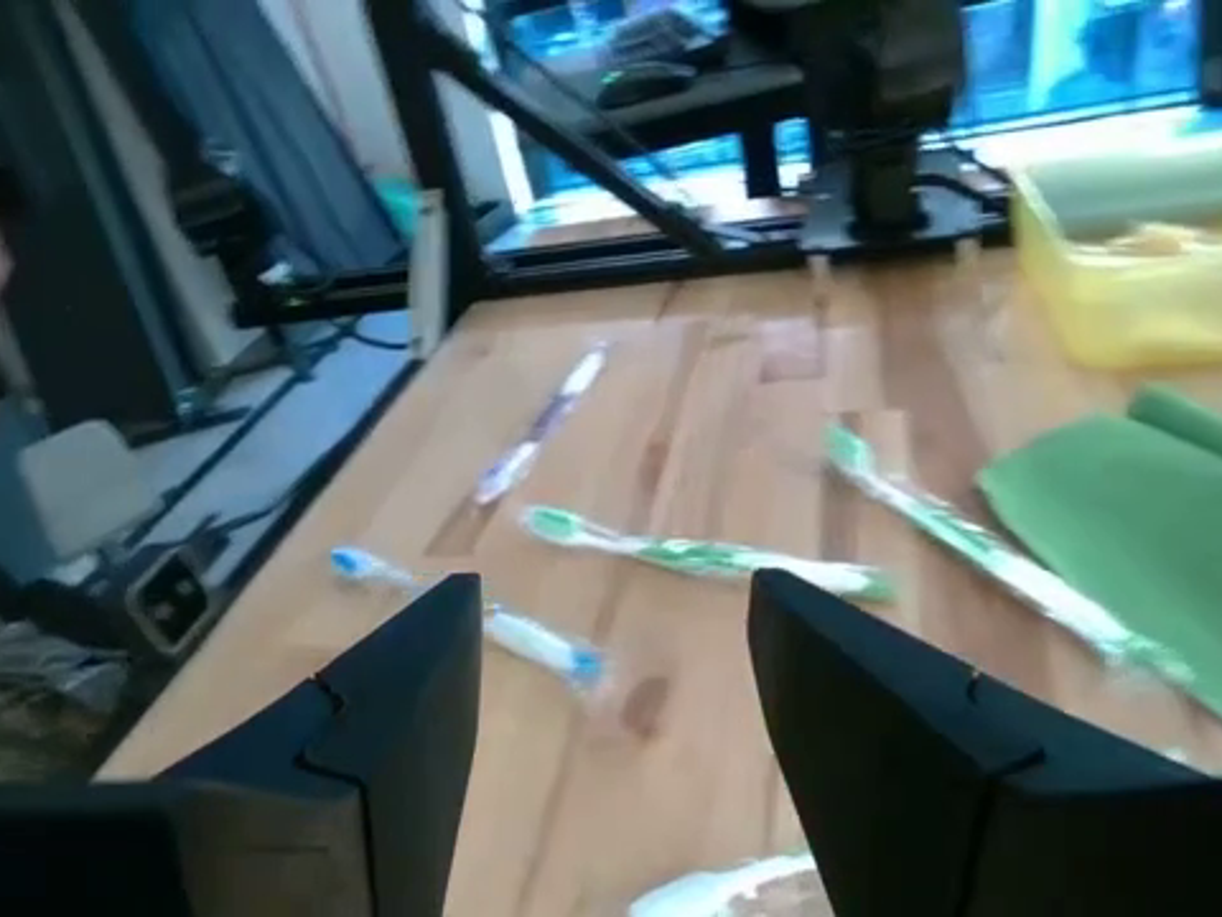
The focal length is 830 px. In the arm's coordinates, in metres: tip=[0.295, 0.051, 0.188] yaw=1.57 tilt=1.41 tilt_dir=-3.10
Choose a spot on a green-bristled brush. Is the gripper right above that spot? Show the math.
Green-bristled brush: pixel (701, 559)
Going straight down, the gripper lands: below the picture
Gap right in the picture ≈ 0.019 m
Gap up in the picture ≈ 0.237 m
Picture right, in the arm's axes = (cos(yaw), sin(yaw)) = (cos(1.57), sin(1.57)) = (0.001, 1.000)
Picture up, in the arm's axes = (-sin(yaw), cos(yaw)) = (-1.000, 0.001)
Move = gap right × picture right + gap up × picture up = 0.019 × (0.001, 1.000) + 0.237 × (-1.000, 0.001) = (-0.237, 0.019) m
New position = tip + move = (0.295, 0.051) + (-0.237, 0.019) = (0.058, 0.070) m
Length of the move = √((-0.237)² + 0.019²) = 0.238 m
Lined up (within 0.02 m)? 0.238 ≥ 0.02, so no
